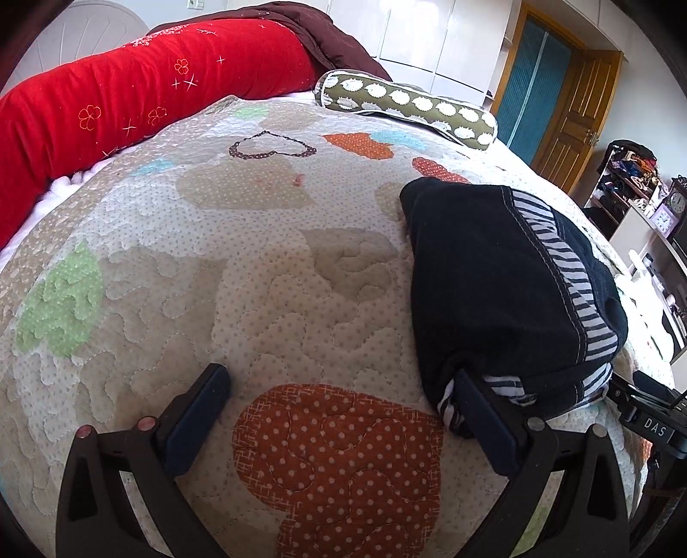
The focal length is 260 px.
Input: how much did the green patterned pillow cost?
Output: i can't tell what it cost from a photo.
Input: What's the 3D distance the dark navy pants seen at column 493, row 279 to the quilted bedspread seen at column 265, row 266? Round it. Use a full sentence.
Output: The dark navy pants seen at column 493, row 279 and the quilted bedspread seen at column 265, row 266 sit about 0.12 meters from each other.
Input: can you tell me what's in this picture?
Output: a gripper is over a bed with a patterned quilted cover, a folded dark garment with striped trim, a red bundle and a green patterned pillow, with an open door and a cluttered shelf in the background.
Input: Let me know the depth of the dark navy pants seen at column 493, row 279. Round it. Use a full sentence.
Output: The distance between the camera and the dark navy pants seen at column 493, row 279 comes out to 0.10 meters.
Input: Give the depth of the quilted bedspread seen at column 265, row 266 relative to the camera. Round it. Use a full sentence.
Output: The estimated depth of the quilted bedspread seen at column 265, row 266 from the camera is 0.14 meters.
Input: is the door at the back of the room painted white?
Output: no, the door is brown and looks like wood.
